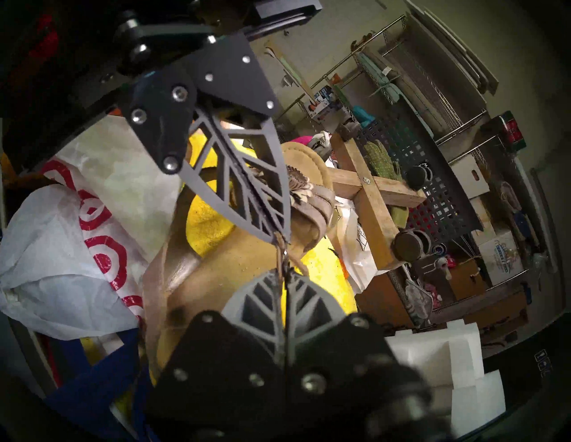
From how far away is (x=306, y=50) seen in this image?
8.511 ft

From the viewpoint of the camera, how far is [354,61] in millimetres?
2200

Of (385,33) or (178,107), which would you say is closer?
(178,107)

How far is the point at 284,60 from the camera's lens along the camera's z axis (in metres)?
1.78

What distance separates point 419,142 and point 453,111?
1.66 meters

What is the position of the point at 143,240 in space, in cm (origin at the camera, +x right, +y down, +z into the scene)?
(-10.4, 1.8, 15.5)

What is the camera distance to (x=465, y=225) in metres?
0.59

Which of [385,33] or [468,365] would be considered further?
[385,33]

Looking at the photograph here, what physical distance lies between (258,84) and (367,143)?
498 millimetres

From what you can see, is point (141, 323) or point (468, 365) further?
point (468, 365)

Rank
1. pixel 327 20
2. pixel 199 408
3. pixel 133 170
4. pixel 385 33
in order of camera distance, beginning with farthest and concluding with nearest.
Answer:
pixel 327 20
pixel 385 33
pixel 133 170
pixel 199 408

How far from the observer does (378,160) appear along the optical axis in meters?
0.50

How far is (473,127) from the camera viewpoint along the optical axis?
1.76 metres

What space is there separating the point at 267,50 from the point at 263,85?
2000mm

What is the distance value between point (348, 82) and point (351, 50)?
482 millimetres

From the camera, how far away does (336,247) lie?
413 mm

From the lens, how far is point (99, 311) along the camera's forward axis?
118 mm

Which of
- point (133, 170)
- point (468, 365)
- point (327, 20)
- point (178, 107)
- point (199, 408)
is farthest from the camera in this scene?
point (327, 20)

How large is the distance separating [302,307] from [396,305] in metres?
1.83

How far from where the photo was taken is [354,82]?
2.23 meters

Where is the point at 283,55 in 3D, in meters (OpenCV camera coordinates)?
(0.013, -1.472, 1.842)

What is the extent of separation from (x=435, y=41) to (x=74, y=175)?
249.2cm

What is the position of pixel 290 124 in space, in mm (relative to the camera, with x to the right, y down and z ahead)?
(96, -1114, 2581)
